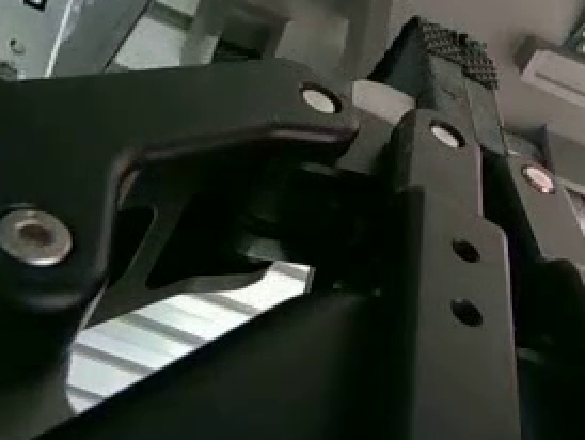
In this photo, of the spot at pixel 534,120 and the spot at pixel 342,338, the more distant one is the spot at pixel 534,120.
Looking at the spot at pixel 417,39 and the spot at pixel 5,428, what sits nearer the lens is the spot at pixel 5,428.
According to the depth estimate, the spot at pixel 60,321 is 75 mm from the camera.
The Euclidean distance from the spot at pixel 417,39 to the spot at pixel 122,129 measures 84 mm.
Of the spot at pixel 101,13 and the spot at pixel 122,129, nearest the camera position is the spot at pixel 122,129.
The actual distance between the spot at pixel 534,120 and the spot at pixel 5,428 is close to 349 mm.
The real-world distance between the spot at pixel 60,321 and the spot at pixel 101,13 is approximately 278 mm.
